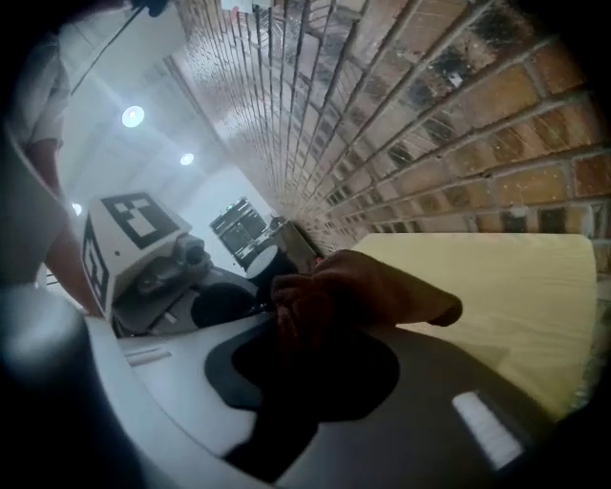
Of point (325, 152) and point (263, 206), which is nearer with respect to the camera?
point (325, 152)

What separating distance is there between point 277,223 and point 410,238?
293.8cm

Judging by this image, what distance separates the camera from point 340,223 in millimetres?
761

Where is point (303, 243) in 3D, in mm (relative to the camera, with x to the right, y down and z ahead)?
(-29, 49, 1974)

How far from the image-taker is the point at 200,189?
454.2cm

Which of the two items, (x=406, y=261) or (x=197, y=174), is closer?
(x=406, y=261)

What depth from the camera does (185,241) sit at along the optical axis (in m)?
0.100

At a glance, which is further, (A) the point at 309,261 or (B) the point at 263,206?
(B) the point at 263,206

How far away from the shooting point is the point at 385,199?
0.362 meters

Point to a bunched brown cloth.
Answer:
[383, 286]

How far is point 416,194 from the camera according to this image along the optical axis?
0.862 feet

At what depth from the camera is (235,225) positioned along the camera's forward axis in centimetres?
512.5

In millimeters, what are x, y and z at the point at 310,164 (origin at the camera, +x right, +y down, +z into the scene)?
(24, -320, 578)

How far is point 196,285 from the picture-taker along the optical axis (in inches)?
4.16

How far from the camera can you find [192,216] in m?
4.646

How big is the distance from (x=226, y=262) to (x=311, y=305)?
5951 mm

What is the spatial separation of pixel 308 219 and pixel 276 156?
24.88 inches

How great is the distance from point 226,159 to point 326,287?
6.059m
